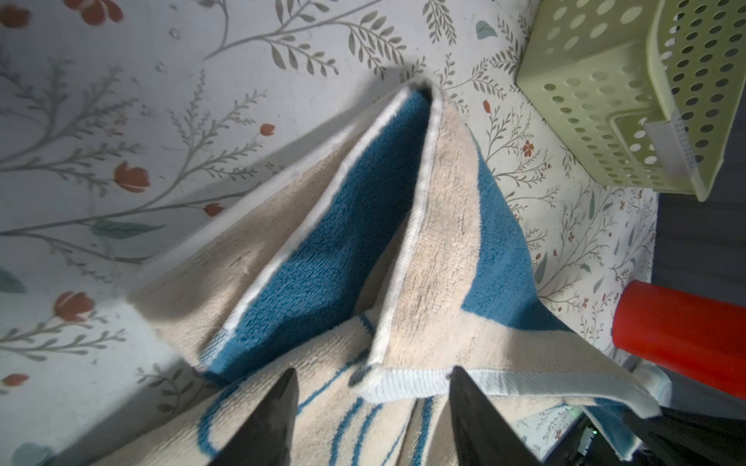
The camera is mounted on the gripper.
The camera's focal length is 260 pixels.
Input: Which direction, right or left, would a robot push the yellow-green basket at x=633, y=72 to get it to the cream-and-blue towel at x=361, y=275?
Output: left
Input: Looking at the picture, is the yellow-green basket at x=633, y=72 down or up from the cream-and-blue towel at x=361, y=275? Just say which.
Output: up
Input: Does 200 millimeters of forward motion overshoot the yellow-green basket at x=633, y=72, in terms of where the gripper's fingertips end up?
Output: yes
